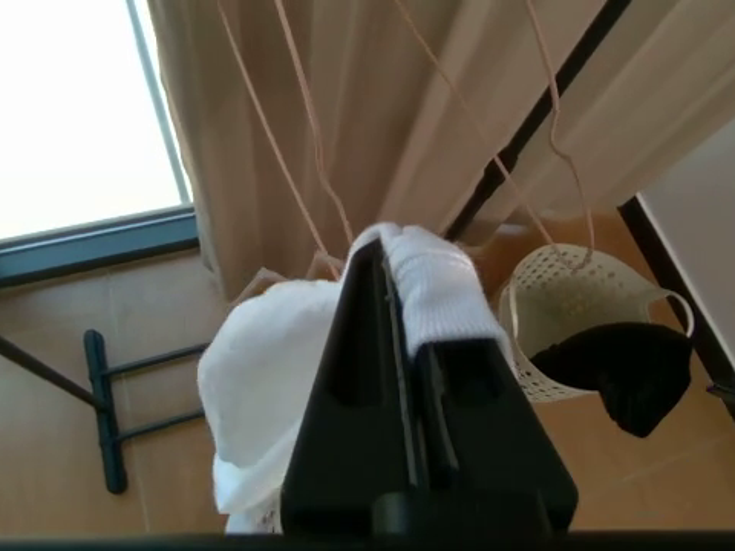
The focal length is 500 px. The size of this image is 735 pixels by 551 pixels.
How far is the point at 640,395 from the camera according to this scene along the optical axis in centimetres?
112.2

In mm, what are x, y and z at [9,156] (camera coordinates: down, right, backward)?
(-244, -736, -1008)

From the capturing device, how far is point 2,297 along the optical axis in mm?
1229

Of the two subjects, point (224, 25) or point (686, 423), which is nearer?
point (224, 25)

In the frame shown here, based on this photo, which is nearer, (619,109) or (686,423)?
(619,109)

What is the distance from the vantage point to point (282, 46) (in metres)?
0.670

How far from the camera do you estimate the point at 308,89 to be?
2.459 feet

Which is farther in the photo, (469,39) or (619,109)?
(619,109)

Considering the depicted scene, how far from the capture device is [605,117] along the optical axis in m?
1.105

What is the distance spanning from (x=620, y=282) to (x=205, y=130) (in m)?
1.109

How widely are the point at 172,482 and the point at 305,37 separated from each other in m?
1.010

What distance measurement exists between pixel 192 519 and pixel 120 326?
1.646 ft

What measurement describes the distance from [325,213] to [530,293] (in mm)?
709

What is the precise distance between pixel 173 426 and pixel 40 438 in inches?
11.53

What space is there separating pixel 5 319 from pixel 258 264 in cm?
63.6

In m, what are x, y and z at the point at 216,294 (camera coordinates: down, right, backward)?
(0.051, -0.409, -1.347)

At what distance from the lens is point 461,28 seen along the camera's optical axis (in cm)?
71.6

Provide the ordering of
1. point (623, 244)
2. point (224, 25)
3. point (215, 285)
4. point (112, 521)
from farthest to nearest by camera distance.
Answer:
1. point (623, 244)
2. point (215, 285)
3. point (112, 521)
4. point (224, 25)

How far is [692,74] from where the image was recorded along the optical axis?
1.069 m

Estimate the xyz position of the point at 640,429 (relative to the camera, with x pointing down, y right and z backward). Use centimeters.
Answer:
(34.7, 61.5, -113.1)

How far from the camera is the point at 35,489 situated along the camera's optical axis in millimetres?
1092

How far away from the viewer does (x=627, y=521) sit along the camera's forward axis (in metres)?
1.339

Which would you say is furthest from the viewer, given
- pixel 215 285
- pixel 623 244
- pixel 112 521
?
pixel 623 244
